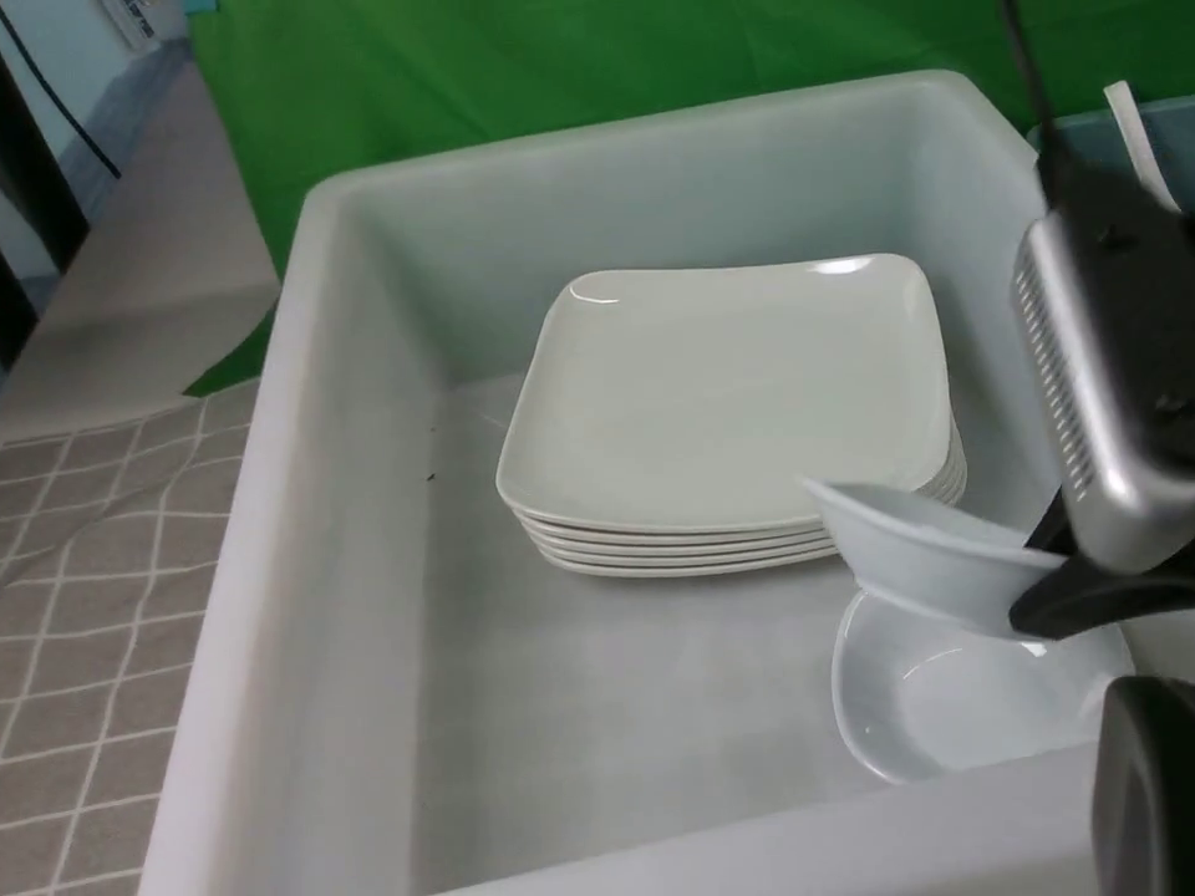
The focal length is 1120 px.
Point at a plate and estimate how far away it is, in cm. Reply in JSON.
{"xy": [727, 381], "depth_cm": 66.5}
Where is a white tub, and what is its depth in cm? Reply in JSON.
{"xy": [478, 717], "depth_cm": 54.5}
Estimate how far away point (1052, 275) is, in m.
0.25
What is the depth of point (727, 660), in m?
0.55
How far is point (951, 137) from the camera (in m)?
0.68
